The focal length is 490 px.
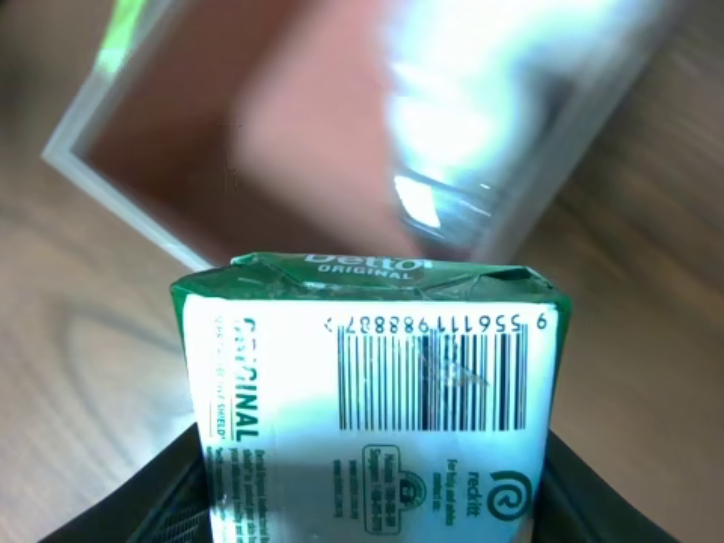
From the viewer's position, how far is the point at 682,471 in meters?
0.236

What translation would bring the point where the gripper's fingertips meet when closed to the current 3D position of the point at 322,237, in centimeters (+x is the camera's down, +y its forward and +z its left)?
(-5.4, 19.3, 2.5)

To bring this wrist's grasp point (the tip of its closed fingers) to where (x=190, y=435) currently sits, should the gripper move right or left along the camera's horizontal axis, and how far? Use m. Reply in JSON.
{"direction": "left", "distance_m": 0.028}

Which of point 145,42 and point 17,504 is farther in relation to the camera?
point 17,504

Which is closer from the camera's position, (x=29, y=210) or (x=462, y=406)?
(x=462, y=406)

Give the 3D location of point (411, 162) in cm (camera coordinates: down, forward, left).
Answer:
(-6.3, 28.2, -2.9)

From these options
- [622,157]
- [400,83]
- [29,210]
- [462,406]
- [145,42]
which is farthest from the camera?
[29,210]

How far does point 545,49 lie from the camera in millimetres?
275

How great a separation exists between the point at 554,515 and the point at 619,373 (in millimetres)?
210

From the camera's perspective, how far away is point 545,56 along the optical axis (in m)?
0.274

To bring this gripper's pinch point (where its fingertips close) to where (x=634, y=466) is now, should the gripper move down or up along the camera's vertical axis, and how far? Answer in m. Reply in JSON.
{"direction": "down", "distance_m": 0.063}

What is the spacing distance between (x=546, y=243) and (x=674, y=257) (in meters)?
0.064

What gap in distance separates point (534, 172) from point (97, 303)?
0.278 m

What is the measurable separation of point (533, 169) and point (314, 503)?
0.790ft

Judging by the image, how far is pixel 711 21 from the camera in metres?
0.258

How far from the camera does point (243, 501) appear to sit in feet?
0.229

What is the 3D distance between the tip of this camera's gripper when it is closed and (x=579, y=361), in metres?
0.193

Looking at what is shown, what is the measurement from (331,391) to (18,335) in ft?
1.116

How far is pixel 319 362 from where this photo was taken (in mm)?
64

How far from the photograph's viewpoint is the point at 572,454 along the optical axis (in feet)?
0.239

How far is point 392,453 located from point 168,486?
0.029 metres

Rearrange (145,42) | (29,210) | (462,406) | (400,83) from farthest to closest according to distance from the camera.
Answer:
(29,210)
(400,83)
(145,42)
(462,406)

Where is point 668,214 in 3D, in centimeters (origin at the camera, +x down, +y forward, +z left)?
(-3.0, 25.1, -16.0)

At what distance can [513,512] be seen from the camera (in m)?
0.068

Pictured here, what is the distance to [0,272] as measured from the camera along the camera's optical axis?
331mm

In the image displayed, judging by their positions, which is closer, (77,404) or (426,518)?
(426,518)

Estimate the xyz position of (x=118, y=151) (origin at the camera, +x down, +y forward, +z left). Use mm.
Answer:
(-64, 262, 130)
